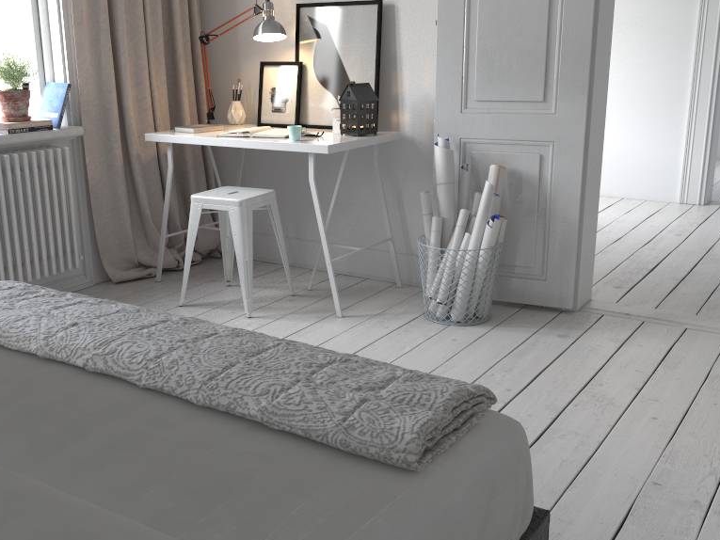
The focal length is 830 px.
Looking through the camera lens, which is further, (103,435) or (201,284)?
(201,284)

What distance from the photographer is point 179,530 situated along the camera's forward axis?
1.15 m

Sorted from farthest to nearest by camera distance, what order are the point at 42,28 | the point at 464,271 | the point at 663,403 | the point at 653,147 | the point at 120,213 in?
the point at 653,147 > the point at 120,213 > the point at 42,28 > the point at 464,271 > the point at 663,403

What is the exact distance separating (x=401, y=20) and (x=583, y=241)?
1343 mm

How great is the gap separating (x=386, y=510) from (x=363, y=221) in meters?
3.19

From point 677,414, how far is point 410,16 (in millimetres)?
2190

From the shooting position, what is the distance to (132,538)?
3.49 feet

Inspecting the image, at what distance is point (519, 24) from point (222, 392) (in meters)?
2.64

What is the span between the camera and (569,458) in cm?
250

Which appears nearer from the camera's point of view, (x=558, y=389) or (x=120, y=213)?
(x=558, y=389)

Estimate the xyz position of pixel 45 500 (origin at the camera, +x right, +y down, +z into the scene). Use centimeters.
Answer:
(-43, 32, 113)

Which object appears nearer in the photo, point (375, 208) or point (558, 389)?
point (558, 389)

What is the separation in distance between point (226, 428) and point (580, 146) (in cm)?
262

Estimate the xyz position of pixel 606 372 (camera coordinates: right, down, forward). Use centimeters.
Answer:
(92, 38, 316)

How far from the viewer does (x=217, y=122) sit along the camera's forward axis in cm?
472

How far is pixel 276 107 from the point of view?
4.34m

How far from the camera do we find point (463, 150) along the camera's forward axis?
3.83m

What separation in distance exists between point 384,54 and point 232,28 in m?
0.83

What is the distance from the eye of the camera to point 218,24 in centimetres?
456

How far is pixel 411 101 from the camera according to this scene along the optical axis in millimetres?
4059

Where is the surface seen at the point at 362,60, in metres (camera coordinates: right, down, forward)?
(0.01, -1.02, 4.08)

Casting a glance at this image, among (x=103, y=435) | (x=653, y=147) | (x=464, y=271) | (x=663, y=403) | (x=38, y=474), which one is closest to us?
(x=38, y=474)

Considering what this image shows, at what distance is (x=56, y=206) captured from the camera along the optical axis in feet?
12.8
